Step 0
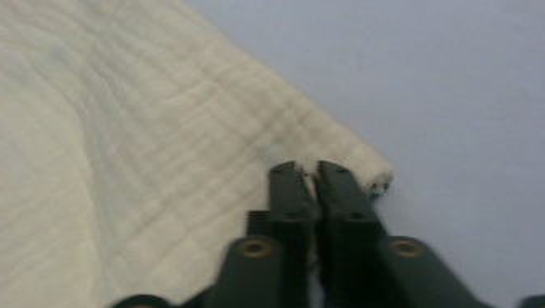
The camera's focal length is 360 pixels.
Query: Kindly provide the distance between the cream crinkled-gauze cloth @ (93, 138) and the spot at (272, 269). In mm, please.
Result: 109 mm
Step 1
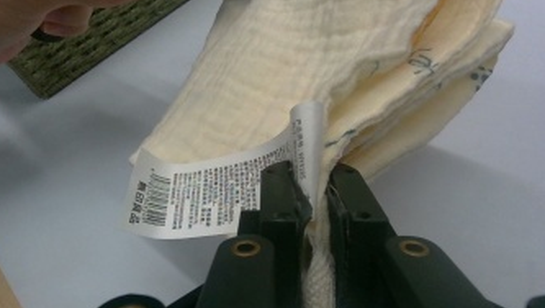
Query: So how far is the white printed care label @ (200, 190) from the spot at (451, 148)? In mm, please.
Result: 146 mm
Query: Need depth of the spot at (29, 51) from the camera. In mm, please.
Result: 307 mm
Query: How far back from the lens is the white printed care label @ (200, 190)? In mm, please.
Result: 136 mm
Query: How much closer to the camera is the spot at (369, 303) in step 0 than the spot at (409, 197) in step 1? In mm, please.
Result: 114 mm
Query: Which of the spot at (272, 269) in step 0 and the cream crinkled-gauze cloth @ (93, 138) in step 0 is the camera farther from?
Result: The cream crinkled-gauze cloth @ (93, 138) in step 0
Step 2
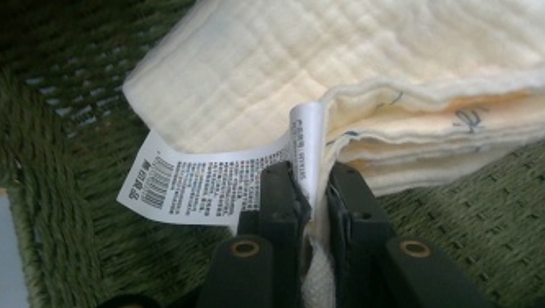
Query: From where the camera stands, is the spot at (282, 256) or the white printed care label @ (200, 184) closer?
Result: The spot at (282, 256)
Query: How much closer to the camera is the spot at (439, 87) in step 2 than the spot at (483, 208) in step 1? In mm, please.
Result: 65 mm
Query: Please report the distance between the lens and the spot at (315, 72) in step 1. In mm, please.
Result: 141 mm
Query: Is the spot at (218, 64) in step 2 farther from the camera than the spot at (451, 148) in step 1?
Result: Nope
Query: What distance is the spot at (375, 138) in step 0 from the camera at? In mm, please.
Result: 139 mm
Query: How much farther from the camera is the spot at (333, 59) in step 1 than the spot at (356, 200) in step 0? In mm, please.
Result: 54 mm
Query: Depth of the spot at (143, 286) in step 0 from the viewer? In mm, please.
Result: 93 mm
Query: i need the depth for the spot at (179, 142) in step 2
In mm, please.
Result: 172 mm
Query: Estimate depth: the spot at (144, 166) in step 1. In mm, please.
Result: 160 mm
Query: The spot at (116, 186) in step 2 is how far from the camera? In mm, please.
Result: 234 mm
